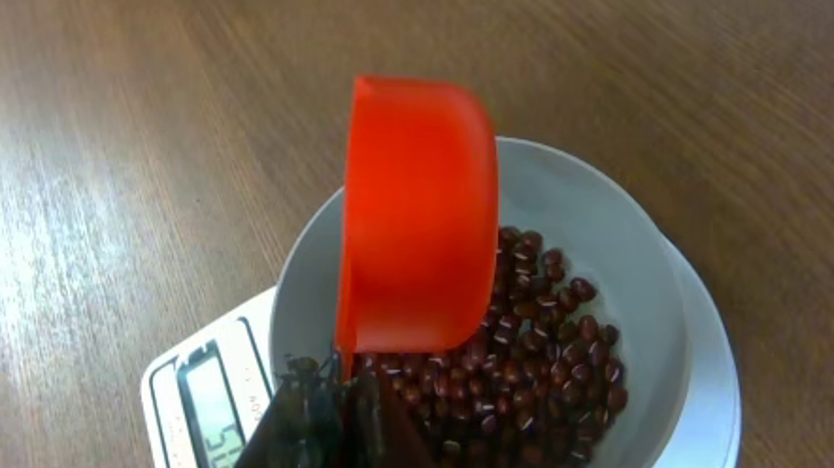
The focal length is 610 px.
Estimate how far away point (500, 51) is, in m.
0.331
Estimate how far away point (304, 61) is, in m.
0.373
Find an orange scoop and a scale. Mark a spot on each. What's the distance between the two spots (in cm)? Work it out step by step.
Orange scoop: at (419, 206), depth ~ 10.4 cm
Scale: at (206, 384), depth ~ 26.4 cm
Difference across the image ~ 11.3 cm
Depth difference = 26.4 - 10.4 = 16.0 cm
Total distance = sqrt(difference across the image**2 + depth difference**2) = sqrt(11.3**2 + 16.0**2) = 19.6 cm
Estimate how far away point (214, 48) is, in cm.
40.6
